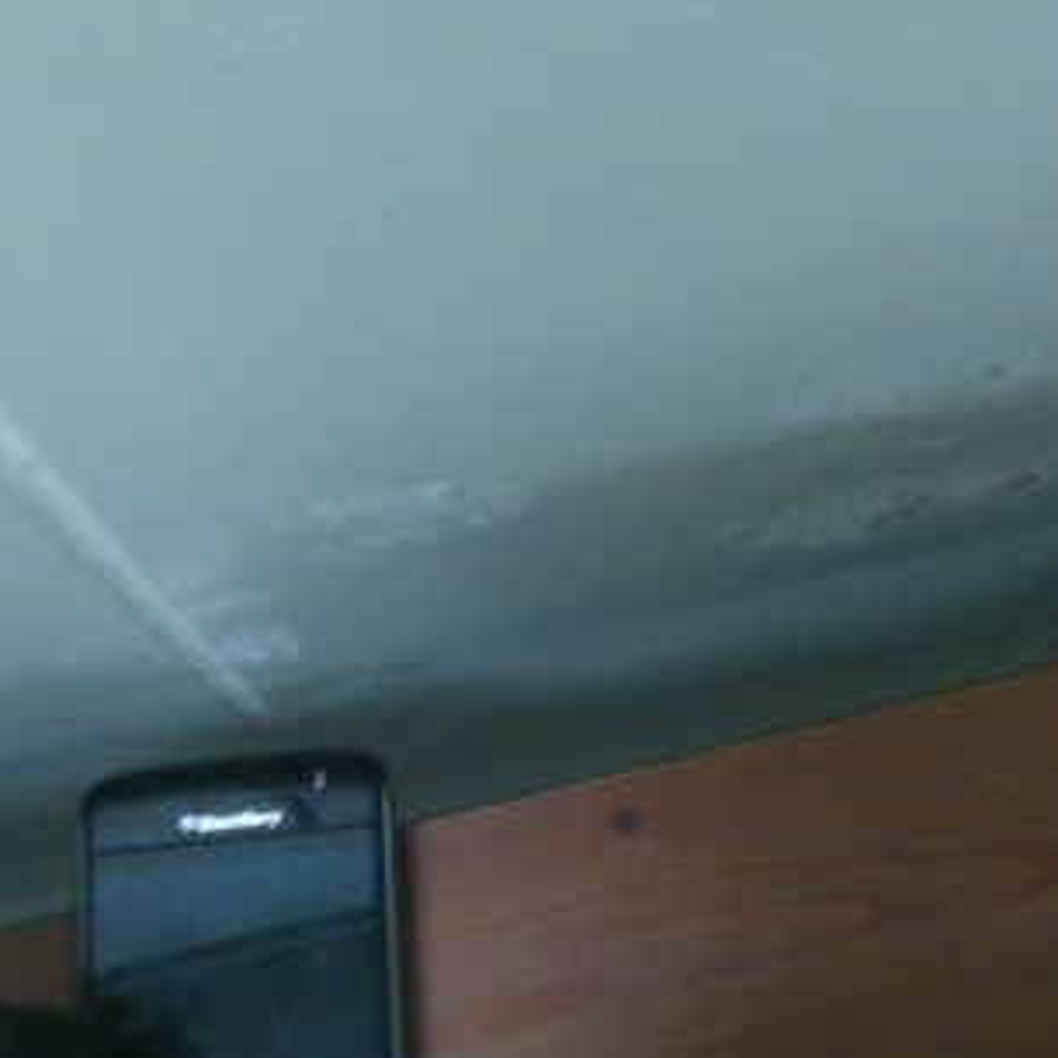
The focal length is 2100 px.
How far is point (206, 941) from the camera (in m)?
0.396
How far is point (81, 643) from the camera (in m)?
0.354
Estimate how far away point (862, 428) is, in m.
0.354
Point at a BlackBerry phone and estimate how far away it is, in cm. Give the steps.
Position in the image: (244, 955)
Edges: (84, 968), (396, 955)
Size in pixels = √((396 - 84)² + (968 - 955)²) = 312 px
Physical size ≈ 5.7 cm
Depth = focal length · physical size / size in pixels = 2100 · 5.7 / 312 = 38.4 cm
